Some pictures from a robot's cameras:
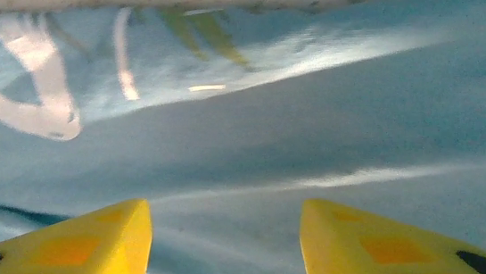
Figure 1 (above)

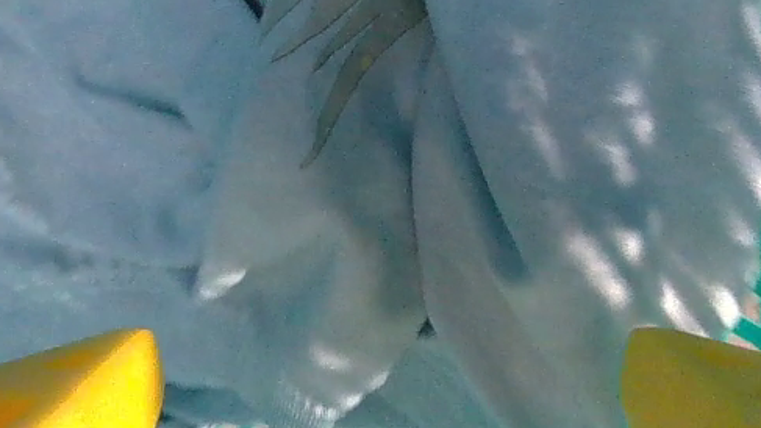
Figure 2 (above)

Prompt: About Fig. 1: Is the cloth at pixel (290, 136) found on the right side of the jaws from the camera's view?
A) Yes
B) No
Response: A)

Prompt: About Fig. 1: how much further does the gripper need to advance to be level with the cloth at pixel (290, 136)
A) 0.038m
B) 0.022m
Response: A)

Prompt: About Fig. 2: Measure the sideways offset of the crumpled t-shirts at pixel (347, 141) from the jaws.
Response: 0.008m left.

